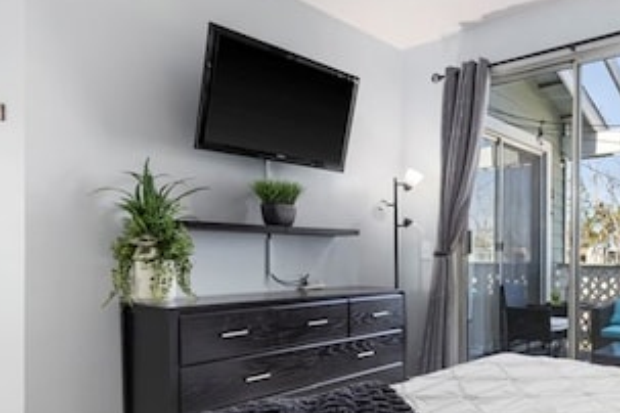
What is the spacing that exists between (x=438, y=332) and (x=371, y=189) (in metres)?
1.19

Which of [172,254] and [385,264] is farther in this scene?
[385,264]

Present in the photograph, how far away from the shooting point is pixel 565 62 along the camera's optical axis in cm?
338

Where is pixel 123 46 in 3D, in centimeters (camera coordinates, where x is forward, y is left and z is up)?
(301, 86, 77)

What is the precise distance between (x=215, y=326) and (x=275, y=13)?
2071 millimetres

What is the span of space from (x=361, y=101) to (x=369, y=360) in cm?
195

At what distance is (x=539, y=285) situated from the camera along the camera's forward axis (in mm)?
3670

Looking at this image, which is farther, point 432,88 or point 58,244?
point 432,88

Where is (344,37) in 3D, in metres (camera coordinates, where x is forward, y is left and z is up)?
(4.05, -0.29, 1.19)

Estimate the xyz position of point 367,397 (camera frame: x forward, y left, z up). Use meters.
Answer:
(1.35, -0.15, -0.49)

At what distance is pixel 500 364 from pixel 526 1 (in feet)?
8.76

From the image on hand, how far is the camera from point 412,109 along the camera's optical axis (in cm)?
436

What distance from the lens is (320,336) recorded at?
2.92m

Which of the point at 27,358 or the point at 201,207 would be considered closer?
the point at 27,358

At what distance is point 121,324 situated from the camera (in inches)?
112

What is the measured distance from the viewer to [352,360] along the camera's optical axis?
306 centimetres

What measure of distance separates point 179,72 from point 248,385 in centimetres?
169

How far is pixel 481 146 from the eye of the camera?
3.85 metres

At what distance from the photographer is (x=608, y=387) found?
1.43 meters

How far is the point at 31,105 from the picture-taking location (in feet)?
8.91

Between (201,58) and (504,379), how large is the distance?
245cm

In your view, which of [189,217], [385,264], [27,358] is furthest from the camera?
[385,264]

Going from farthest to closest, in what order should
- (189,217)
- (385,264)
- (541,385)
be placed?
(385,264)
(189,217)
(541,385)
